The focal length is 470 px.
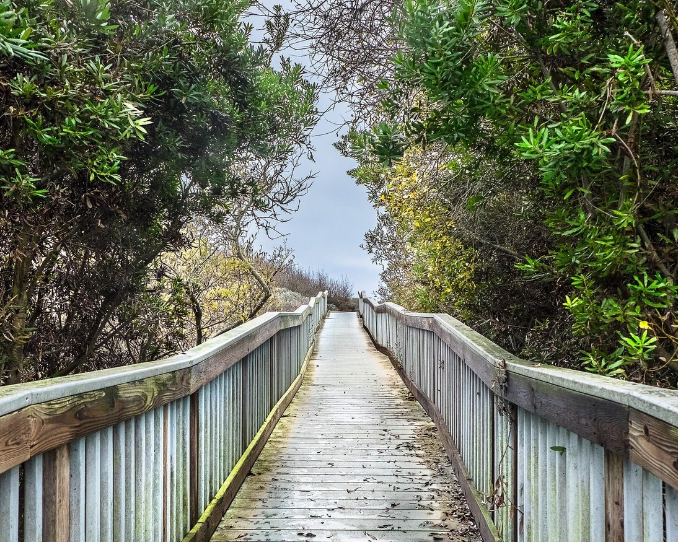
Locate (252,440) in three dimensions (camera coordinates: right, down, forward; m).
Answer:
(-0.70, 1.37, 3.82)

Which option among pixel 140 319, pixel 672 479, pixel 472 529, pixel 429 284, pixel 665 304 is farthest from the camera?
pixel 429 284

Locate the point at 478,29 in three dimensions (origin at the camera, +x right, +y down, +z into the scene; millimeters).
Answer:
(758, -1316, 2593)

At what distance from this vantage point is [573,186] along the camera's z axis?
2.62 metres

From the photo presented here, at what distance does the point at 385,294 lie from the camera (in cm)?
1406

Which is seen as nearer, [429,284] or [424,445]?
[424,445]

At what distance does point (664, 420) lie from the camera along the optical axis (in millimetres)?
1096

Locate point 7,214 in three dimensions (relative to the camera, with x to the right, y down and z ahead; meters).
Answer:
(-1.67, -0.28, 2.37)

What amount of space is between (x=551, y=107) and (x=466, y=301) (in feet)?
11.4

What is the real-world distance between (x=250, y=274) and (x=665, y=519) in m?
9.68

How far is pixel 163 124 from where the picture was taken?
11.0ft

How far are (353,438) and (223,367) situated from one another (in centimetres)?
207

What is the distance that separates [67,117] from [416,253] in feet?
21.5

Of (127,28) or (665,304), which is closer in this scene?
(665,304)

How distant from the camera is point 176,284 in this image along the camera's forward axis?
4900 mm

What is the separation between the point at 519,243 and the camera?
4.76 m

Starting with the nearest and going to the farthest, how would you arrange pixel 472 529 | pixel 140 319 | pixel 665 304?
pixel 665 304
pixel 472 529
pixel 140 319

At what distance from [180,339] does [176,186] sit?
1.76m

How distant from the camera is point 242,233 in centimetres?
910

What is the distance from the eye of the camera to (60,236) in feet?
9.24

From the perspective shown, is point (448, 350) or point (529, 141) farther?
point (448, 350)

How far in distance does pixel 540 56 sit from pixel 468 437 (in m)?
2.43

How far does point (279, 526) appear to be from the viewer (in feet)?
9.45
